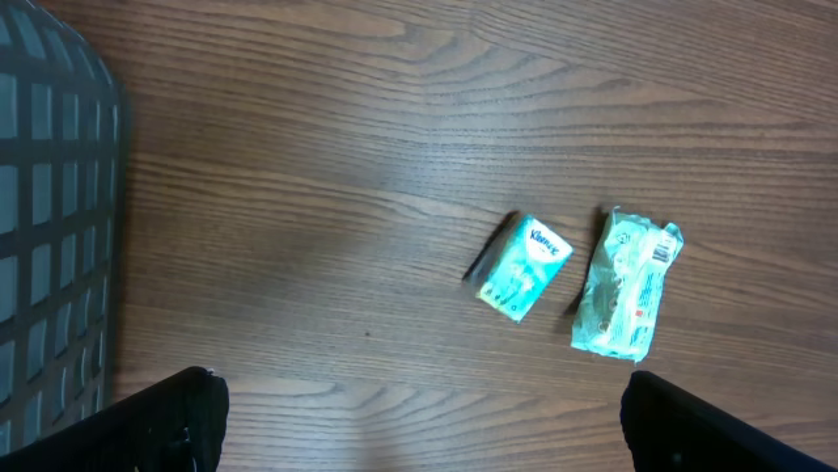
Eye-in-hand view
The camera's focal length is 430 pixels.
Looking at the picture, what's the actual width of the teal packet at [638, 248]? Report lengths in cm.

About 6.1 cm.

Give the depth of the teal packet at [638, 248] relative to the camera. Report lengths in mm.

About 343 mm.

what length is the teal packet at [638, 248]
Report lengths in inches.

About 4.5 in.

